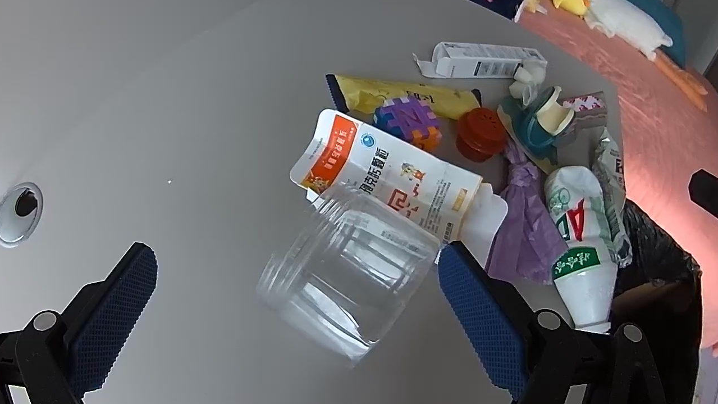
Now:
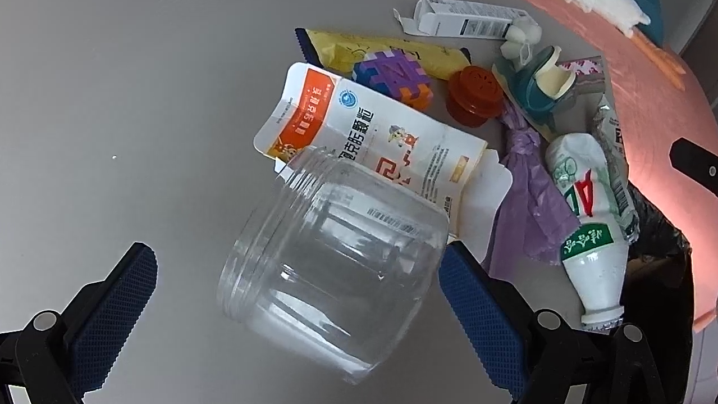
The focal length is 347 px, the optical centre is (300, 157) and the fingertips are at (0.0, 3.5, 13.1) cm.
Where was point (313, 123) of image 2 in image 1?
[339, 159]
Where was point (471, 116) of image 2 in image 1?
[476, 152]
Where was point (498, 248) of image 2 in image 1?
[493, 270]
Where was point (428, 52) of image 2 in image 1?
[441, 95]
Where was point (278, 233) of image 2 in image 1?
[308, 247]
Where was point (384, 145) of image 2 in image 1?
[397, 178]
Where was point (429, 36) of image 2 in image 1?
[445, 78]
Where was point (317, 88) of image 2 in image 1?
[343, 131]
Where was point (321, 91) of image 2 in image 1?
[346, 134]
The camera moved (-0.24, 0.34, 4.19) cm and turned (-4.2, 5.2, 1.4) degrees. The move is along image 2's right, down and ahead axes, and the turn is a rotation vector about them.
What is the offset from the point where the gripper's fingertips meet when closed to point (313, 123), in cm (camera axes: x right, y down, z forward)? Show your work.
Match in image 1: (339, 159)
Lens distortion: too large to triangulate
Depth by eye: about 20.2 cm
Right of the camera = (x - centre x) * depth / focal length = (313 - 300) * 20.2 / 347 = 0.8 cm
Down from the camera = (y - centre y) * depth / focal length = (123 - 157) * 20.2 / 347 = -2.0 cm
From the fingertips = (right, down, depth) - fingertips = (0.8, -2.0, 20.2) - (0.0, 3.5, 13.1) = (0.8, -5.5, 7.1) cm
Between the fingers? no
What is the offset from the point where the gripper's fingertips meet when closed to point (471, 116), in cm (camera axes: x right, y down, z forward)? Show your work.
Match in image 1: (476, 152)
Lens distortion: too large to triangulate
Depth by eye: about 22.0 cm
Right of the camera: about 12.0 cm
Down from the camera: about -2.9 cm
From the fingertips = (right, down, depth) - fingertips = (12.0, -2.9, 22.0) - (0.0, 3.5, 13.1) = (12.0, -6.4, 8.9) cm
Between the fingers? no
